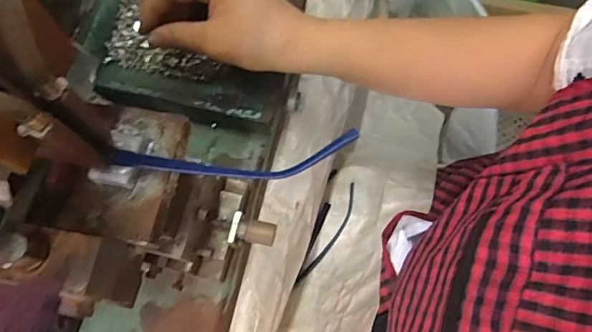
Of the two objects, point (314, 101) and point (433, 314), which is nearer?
point (433, 314)

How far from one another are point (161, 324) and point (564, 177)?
12.76 inches

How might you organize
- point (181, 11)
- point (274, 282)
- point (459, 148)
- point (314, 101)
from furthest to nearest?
point (459, 148) → point (314, 101) → point (274, 282) → point (181, 11)

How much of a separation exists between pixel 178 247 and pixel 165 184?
0.078 m

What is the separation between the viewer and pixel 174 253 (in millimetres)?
323

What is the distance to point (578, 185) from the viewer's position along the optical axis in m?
0.259

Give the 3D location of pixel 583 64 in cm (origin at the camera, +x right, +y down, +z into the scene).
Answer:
(20.2, -7.1, 32.1)

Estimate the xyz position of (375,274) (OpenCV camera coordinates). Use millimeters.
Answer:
(86, 118, 498)

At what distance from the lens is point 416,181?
60.0 centimetres

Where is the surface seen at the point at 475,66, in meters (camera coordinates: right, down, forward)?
(0.152, -0.085, 0.388)

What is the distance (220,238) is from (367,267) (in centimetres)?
21.8

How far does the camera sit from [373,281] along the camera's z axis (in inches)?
19.01

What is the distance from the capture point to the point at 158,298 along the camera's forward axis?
1.302ft

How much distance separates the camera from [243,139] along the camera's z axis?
441mm

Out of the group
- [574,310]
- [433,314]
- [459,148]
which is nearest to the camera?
[574,310]

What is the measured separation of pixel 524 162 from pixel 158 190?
24.0cm

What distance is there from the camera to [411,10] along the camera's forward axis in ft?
3.097

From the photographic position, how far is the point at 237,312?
0.441 metres

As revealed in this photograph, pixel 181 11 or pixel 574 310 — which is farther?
pixel 181 11

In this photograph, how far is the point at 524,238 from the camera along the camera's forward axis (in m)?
0.263

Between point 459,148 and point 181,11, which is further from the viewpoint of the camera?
point 459,148

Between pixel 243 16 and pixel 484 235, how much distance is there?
232 millimetres

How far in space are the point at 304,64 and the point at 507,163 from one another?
172mm
